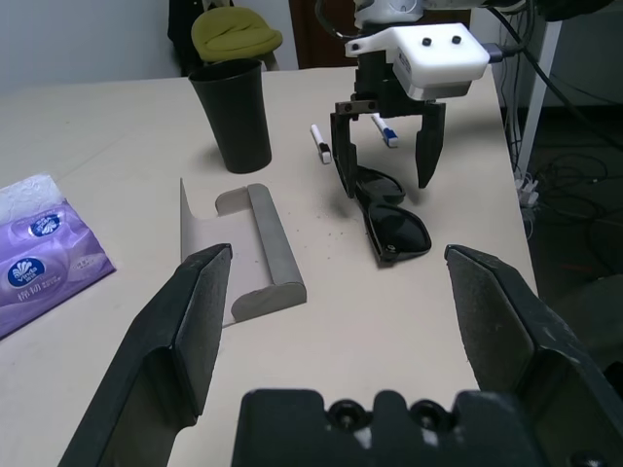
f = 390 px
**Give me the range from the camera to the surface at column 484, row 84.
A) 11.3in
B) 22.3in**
B

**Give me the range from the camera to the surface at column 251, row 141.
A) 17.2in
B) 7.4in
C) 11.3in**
A

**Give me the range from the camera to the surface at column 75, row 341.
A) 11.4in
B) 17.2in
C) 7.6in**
A

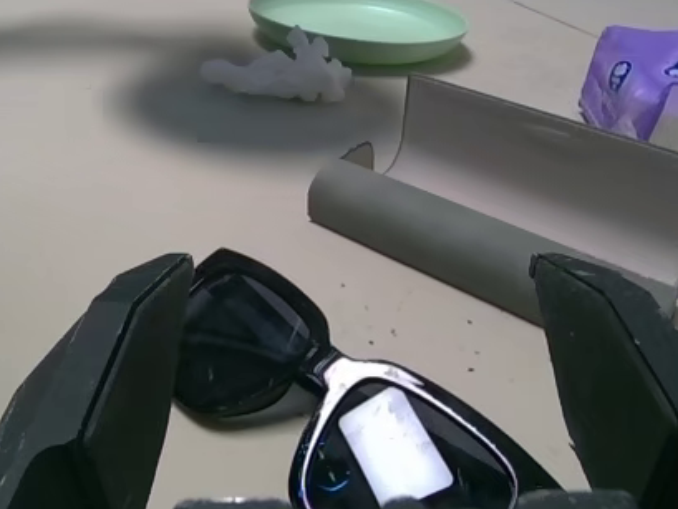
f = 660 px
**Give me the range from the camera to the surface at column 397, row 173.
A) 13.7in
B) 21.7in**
A

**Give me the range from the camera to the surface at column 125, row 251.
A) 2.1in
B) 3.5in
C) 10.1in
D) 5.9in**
C

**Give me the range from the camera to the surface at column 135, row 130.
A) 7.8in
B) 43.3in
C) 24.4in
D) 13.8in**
D

